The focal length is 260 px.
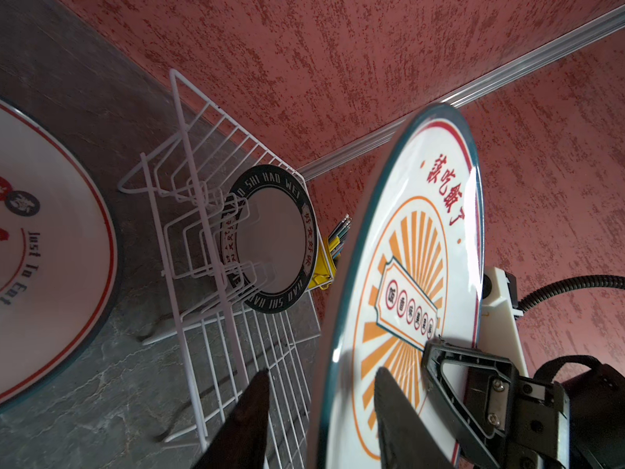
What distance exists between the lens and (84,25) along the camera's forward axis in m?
0.312

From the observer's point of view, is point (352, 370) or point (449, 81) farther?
point (449, 81)

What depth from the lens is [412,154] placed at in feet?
0.358

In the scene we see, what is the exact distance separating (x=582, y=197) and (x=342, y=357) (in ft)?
2.675

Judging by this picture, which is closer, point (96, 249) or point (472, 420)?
point (472, 420)

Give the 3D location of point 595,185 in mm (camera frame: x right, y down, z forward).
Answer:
(657, -107, 585)

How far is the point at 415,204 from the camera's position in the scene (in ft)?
0.413

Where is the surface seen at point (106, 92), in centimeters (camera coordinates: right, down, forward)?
(-23.5, -15.2, 30.9)

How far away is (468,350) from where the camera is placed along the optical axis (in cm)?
17.2

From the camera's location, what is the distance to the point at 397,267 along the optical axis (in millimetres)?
118

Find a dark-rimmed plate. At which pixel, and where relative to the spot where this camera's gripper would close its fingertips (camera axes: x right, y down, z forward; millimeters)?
[274, 239], offset (-52, -44, 257)

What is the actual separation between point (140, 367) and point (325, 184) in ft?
2.168

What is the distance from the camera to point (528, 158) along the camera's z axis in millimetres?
638

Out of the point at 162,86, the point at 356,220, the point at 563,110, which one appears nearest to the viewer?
the point at 356,220

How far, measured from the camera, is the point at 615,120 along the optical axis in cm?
58.8

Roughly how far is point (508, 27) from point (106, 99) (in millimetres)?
737

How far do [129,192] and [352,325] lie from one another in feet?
0.982

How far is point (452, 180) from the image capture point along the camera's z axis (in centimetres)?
14.9
